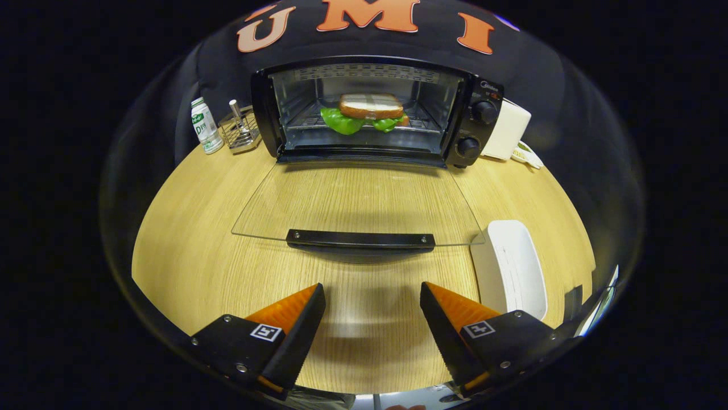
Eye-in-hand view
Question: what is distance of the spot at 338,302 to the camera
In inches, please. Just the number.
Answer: 6.2

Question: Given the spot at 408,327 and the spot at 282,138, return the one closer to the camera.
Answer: spot at 408,327

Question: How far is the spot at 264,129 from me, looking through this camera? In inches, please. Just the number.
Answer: 8.0

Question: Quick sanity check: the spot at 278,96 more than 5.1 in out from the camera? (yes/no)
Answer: yes

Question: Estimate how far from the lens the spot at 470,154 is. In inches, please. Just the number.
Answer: 9.1

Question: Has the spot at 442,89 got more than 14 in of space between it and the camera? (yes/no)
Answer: no

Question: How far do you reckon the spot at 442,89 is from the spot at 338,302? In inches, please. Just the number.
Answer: 13.8

